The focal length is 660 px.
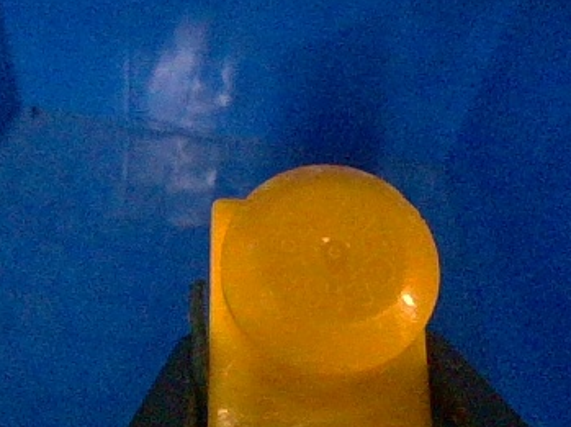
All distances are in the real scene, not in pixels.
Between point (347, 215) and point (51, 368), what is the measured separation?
10.94 inches

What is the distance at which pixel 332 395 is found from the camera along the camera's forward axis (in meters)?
0.08

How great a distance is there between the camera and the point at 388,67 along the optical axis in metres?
0.43

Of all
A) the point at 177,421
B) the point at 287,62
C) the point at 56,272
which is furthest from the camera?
the point at 287,62

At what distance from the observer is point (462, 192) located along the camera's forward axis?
1.416 feet

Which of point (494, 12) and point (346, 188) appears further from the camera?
point (494, 12)

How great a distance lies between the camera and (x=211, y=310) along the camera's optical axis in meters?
0.09

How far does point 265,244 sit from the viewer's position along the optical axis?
0.08 meters

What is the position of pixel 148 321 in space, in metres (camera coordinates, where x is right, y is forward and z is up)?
(-0.073, 0.348, -0.057)

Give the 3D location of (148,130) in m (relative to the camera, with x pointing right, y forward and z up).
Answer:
(-0.097, 0.462, 0.059)

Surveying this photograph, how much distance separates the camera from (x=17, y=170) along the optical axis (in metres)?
0.42

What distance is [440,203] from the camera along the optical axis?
1.454ft

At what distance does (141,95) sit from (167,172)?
0.201 feet

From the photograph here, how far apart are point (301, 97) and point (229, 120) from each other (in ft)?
0.17

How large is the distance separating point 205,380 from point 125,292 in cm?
29.1

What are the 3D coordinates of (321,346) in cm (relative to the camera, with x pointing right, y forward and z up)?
(0.4, 7.6, -1.5)

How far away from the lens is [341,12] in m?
0.41

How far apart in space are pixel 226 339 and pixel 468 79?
378mm

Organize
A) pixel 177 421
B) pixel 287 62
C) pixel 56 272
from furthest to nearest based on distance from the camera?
pixel 287 62, pixel 56 272, pixel 177 421

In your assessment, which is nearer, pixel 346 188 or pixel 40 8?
pixel 346 188

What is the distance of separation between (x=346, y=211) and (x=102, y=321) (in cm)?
28.8

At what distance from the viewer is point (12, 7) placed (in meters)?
0.41
